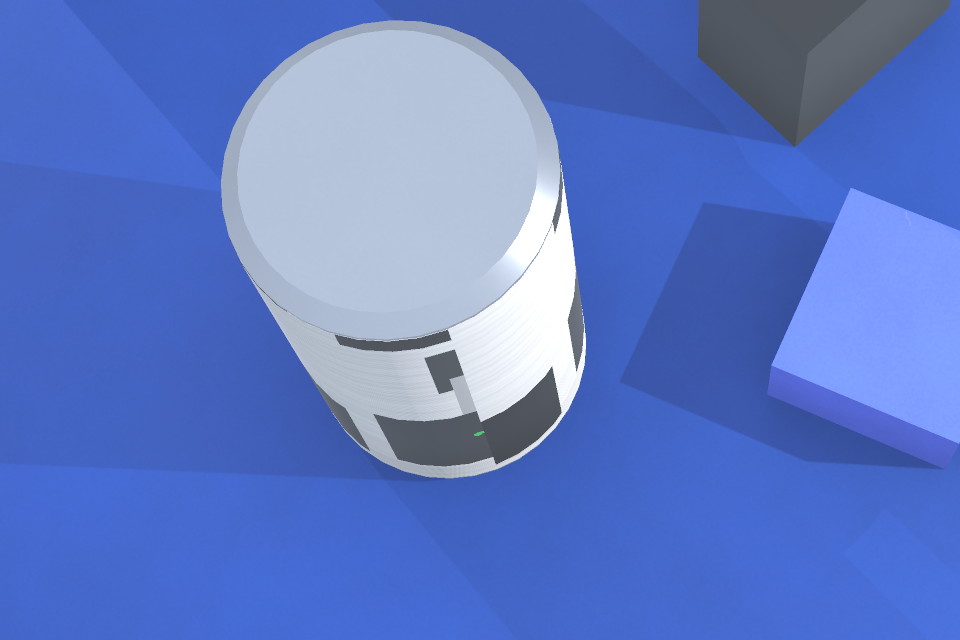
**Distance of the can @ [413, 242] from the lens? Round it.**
39 cm

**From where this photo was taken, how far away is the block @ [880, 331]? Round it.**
48 cm

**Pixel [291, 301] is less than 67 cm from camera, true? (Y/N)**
Y

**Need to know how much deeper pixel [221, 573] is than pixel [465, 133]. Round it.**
10 cm

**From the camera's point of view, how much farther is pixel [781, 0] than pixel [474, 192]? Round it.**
8 cm

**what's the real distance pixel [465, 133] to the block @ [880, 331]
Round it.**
13 cm

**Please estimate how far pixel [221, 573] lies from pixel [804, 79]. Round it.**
18 cm

